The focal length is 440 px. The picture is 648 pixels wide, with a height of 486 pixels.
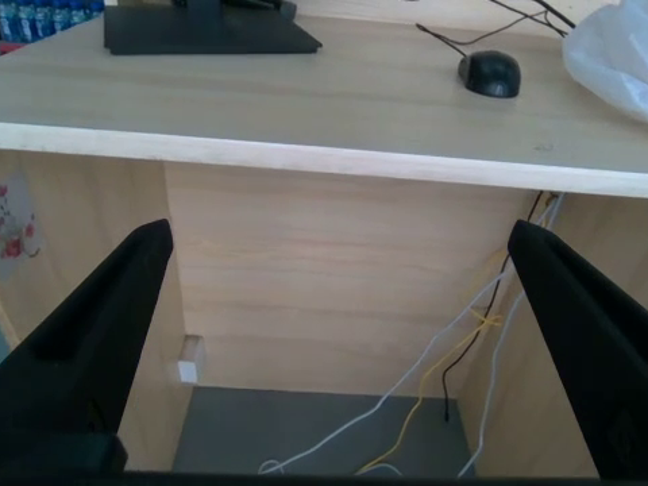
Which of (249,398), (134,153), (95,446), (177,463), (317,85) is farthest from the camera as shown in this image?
(249,398)

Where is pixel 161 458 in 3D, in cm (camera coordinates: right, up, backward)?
(-33.4, -44.6, -88.5)

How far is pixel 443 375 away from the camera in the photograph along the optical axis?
1.088m

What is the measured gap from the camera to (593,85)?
1.243ft

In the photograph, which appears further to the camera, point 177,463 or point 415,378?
point 415,378

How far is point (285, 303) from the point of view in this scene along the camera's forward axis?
37.74 inches

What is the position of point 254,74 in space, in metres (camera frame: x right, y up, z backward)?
(-0.059, 0.146, -0.382)

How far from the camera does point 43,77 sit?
12.97 inches

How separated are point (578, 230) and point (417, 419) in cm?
61.4

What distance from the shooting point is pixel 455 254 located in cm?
88.1

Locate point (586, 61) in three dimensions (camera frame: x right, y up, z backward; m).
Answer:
(0.231, 0.160, -0.389)

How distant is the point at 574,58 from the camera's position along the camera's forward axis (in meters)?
0.401

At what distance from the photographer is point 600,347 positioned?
3.60 inches

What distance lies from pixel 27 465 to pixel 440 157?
0.255 meters

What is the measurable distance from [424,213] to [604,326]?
29.54 inches

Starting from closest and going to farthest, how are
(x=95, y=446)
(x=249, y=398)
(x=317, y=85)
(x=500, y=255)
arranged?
(x=95, y=446) → (x=317, y=85) → (x=500, y=255) → (x=249, y=398)

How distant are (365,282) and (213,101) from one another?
65.9cm

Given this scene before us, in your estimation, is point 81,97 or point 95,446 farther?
point 81,97

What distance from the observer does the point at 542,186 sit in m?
0.286

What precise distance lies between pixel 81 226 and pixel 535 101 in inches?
19.18

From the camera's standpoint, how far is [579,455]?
0.697 metres

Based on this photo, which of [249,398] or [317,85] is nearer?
[317,85]

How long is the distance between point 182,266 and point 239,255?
0.122 metres
